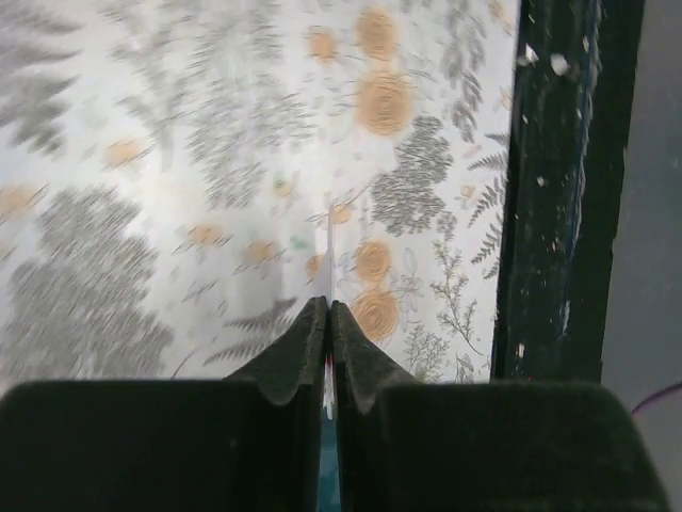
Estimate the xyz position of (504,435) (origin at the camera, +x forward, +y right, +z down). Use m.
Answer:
(0.031, 0.013, 0.013)

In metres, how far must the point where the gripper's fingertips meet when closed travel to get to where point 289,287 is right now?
0.128

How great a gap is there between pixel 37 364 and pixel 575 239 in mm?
409

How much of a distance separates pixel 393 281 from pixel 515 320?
0.135m

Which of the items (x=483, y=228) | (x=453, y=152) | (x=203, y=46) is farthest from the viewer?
(x=483, y=228)

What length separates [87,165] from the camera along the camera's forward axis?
0.219 meters

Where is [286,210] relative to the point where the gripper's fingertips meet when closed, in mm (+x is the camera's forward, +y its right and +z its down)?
(115, -28, -49)

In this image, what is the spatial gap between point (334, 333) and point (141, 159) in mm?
175

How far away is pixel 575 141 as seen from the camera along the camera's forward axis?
1.132 feet

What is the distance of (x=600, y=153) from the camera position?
356 millimetres

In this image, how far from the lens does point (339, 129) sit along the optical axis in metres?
0.266

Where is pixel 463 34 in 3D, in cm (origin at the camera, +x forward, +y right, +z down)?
(28.6, 9.0, -15.5)

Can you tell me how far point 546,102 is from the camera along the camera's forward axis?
327 mm

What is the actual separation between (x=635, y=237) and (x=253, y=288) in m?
0.366

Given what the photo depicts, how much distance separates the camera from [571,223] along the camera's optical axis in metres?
0.361

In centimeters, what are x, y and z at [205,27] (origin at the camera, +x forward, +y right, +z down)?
(22.7, -7.0, -12.8)

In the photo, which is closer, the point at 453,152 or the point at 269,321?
the point at 269,321

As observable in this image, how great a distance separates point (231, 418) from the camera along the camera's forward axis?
0.032 metres

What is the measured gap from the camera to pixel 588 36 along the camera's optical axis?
0.328 metres

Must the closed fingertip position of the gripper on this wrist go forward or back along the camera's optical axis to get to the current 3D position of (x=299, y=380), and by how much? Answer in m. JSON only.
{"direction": "back", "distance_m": 0.071}

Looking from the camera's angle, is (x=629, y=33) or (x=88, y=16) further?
(x=629, y=33)

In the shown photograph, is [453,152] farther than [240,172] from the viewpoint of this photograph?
Yes

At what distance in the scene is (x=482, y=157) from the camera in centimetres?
31.1

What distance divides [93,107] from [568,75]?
13.34 inches

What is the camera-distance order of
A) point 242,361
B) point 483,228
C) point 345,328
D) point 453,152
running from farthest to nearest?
point 483,228 > point 453,152 > point 242,361 > point 345,328

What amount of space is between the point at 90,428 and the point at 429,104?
0.295 metres

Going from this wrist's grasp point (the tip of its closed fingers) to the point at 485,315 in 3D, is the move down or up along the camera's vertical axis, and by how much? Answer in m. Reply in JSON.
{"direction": "down", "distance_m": 0.027}
